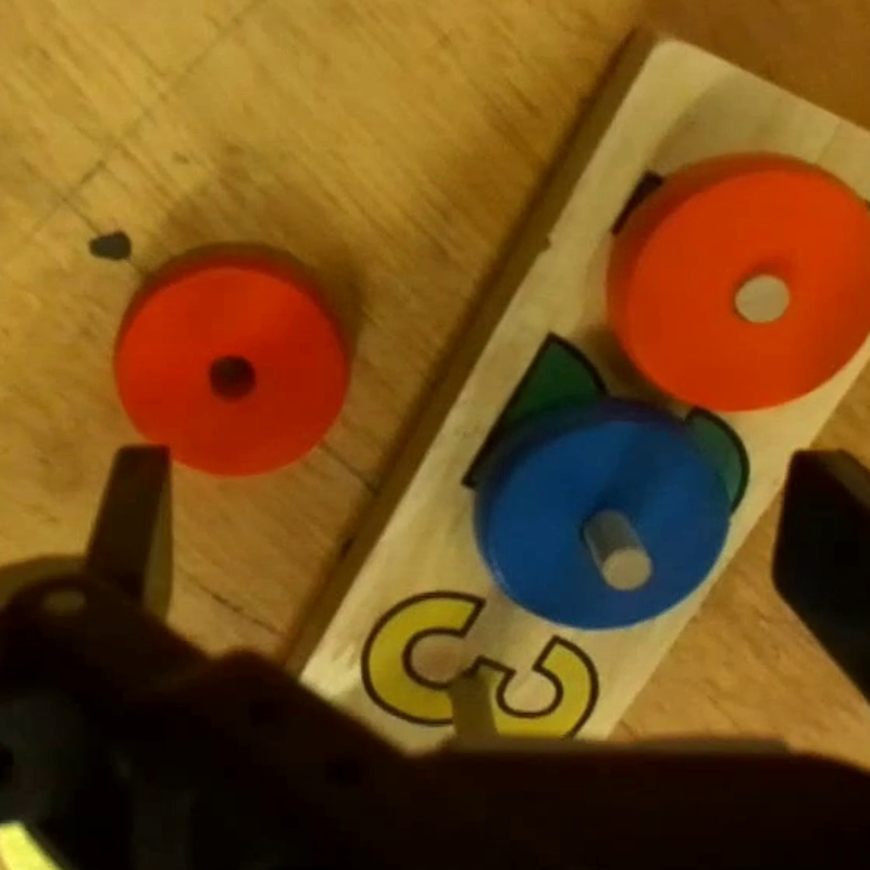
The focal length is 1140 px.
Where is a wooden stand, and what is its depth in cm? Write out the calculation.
Pixel: (417, 623)
Endpoints: (467, 333), (763, 511)
Span in the image = √((763 - 467)² + (511 - 333)²) = 345 px
Physical span ≈ 5.5 cm
Depth = focal length × physical span / span in the image = 1140 × 5.5 / 345 = 18.2 cm
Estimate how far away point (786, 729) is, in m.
0.21
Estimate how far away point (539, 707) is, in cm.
19.3
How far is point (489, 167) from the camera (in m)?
0.17
